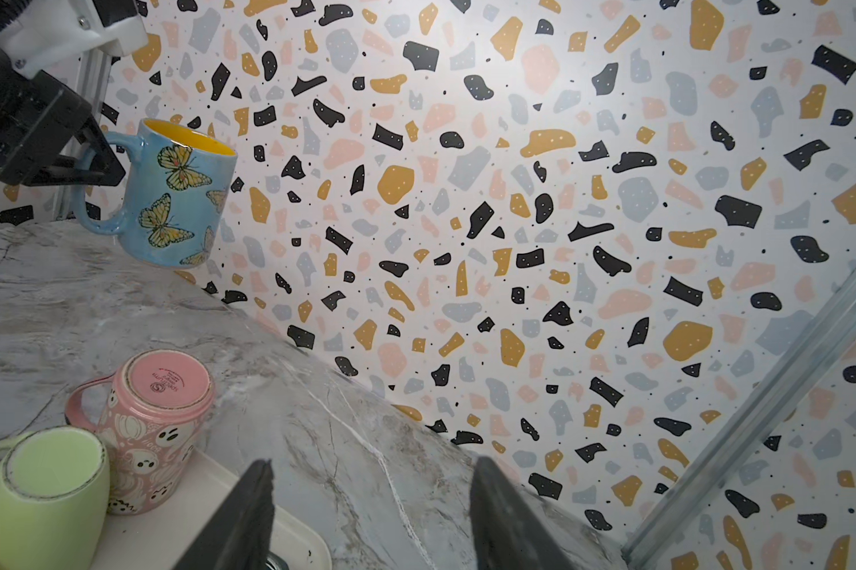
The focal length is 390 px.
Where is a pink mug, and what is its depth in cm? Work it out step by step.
Position in the image: (161, 386)
Edges: (123, 364), (176, 483)
Size in pixels = √((176 − 123)² + (483 − 364)²) = 130 px
Real size ≈ 12.3 cm
Depth = focal length × real size ÷ size in pixels = 390 × 12.3 ÷ 130 = 36.9 cm
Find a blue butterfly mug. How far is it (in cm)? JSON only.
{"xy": [165, 222], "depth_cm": 34.4}
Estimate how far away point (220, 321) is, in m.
0.672
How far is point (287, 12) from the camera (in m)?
0.631
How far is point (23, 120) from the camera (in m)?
0.233
